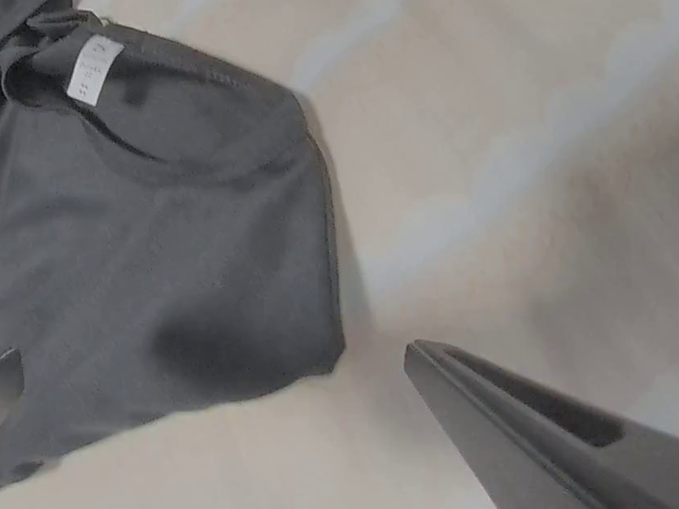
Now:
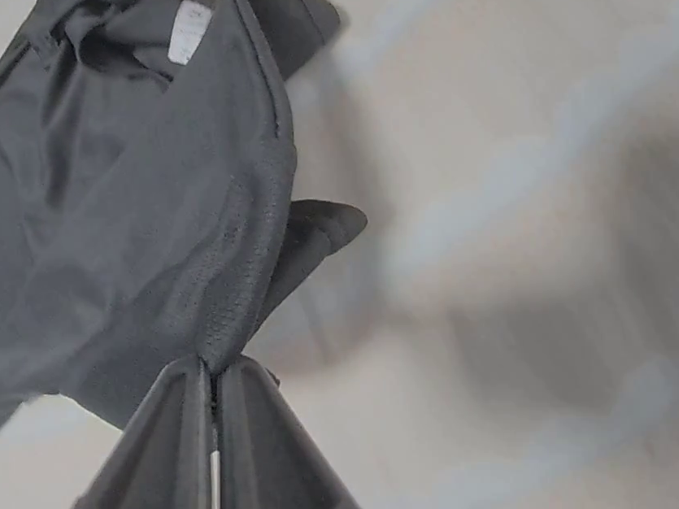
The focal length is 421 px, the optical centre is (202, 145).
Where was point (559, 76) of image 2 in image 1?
[480, 132]
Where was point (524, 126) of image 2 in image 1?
[440, 185]
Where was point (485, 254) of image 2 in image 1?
[391, 321]
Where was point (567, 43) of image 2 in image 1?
[490, 96]
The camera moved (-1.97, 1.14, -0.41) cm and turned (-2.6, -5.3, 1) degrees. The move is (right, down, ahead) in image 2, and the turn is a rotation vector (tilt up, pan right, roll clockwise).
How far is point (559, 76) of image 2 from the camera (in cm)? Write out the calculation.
In image 1: (480, 132)
Lens distortion: too large to triangulate
Estimated depth ≈ 10.6 cm
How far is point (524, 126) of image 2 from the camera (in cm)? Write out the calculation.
In image 1: (440, 185)
Lens distortion: too large to triangulate
Estimated depth ≈ 11.0 cm
